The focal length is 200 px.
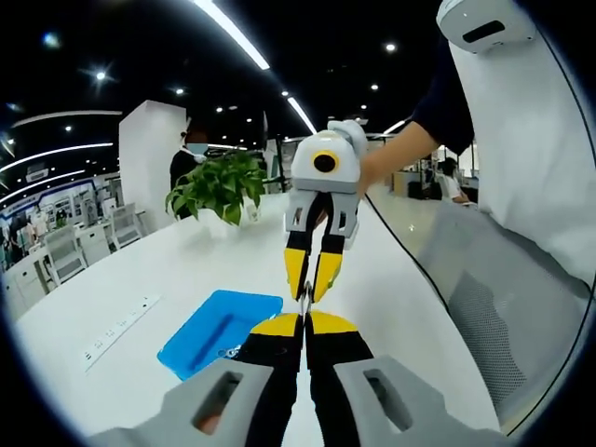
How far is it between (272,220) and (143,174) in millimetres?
2755

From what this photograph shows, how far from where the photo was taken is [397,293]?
319 mm

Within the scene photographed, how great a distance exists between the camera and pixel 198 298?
0.351 m

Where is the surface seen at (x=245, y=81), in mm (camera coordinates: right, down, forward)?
(-1042, -2638, 2818)

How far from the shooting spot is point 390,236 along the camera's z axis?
59.4 cm

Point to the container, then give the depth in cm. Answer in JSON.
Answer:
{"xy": [209, 327], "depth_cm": 25.1}

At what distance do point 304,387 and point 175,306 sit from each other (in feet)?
0.982

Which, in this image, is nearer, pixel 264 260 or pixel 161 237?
pixel 264 260

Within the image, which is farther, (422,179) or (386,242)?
(422,179)

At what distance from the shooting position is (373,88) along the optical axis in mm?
3464

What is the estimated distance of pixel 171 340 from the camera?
0.175 m

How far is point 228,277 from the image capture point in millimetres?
438

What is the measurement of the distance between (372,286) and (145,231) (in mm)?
3127

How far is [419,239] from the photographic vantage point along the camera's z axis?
2.406m

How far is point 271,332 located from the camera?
0.084m

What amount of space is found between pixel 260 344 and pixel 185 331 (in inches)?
8.35

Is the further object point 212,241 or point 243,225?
point 243,225

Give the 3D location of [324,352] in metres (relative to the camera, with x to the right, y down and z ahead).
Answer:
(0.009, 0.049, 0.064)

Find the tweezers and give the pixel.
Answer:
[305, 299]
